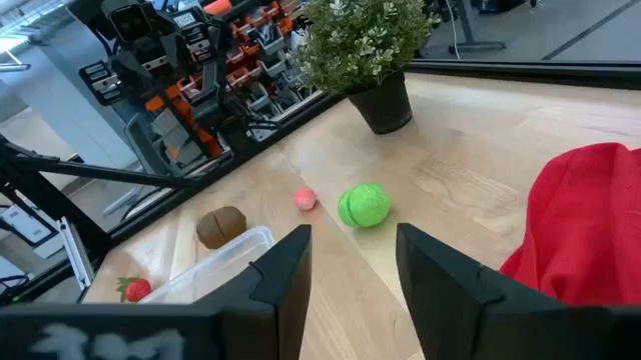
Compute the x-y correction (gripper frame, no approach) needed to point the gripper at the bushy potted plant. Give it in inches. It needs 1.4 inches right and 3.1 inches up.
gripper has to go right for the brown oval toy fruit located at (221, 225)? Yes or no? No
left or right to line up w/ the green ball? Right, I think.
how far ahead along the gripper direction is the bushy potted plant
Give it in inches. I'd say 12.3 inches.
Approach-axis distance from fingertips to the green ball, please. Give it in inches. 7.5 inches or so.
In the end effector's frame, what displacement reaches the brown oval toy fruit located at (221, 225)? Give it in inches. You'd move 5.6 inches left, 5.8 inches down and 11.1 inches forward.
